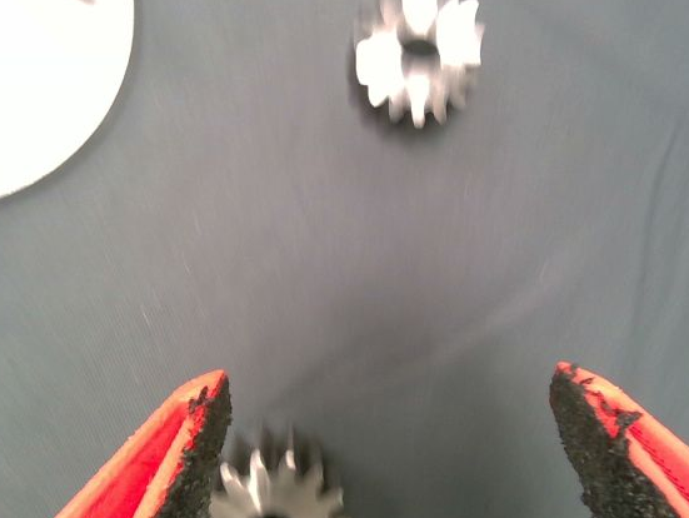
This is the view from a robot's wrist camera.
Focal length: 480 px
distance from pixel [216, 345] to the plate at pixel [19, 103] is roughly 0.098m
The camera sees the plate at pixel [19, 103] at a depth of 0.149m.
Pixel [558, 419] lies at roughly 0.091m from the camera.
